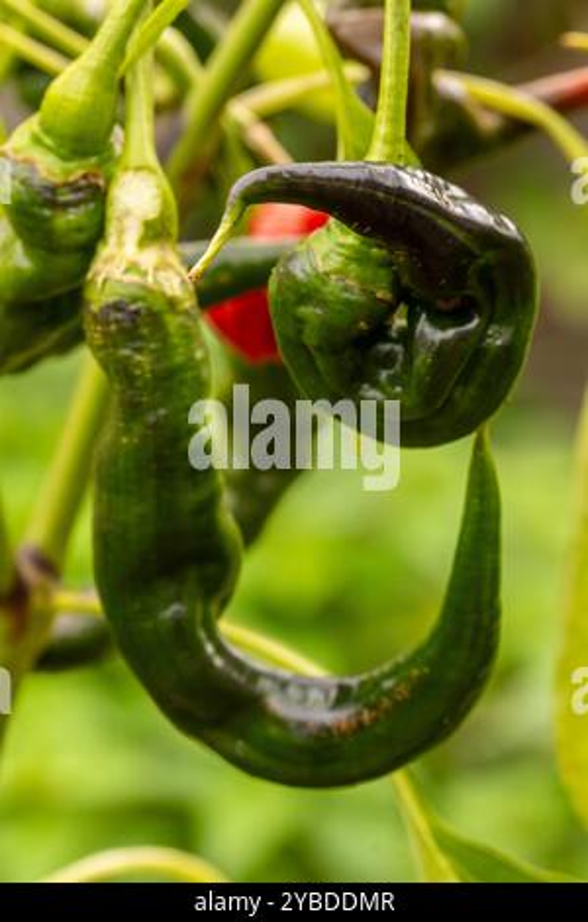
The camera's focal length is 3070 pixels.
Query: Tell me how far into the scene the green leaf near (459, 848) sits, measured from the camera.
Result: 58.1 centimetres.
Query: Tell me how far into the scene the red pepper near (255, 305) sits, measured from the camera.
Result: 52.7 centimetres.
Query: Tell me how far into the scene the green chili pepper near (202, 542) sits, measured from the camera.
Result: 47.9 centimetres.
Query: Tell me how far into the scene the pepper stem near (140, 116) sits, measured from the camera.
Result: 46.1 centimetres.
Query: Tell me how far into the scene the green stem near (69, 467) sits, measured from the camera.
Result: 54.5 centimetres.
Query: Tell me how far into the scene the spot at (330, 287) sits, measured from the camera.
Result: 44.6 centimetres.
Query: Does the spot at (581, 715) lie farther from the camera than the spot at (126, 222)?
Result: Yes.
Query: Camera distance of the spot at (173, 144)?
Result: 53.3 centimetres.
